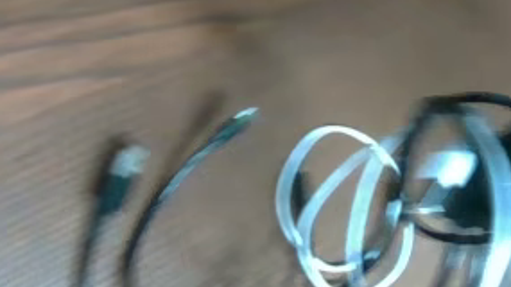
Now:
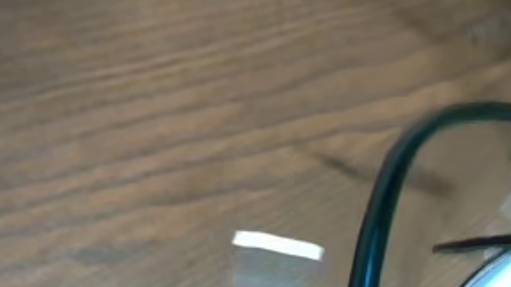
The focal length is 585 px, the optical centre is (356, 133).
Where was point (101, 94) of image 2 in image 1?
out of view
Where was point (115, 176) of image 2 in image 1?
out of view
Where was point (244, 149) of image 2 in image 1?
[92, 33]
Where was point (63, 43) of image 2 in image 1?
out of view
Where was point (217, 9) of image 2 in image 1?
out of view
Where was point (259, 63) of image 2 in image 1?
out of view
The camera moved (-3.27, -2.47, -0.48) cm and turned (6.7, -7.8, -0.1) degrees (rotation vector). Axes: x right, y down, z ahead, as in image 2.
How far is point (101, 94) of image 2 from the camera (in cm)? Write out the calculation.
Same point in image 1: out of view, so can't triangulate
Depth: about 29.3 cm
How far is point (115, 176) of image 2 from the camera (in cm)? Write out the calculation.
Same point in image 1: out of view, so can't triangulate
Depth: about 28.9 cm
